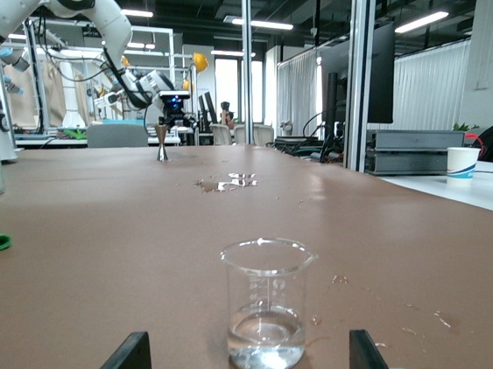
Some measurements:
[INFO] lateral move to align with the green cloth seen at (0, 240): Left: 27.0cm.
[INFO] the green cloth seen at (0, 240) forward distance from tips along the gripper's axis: 18.8cm.
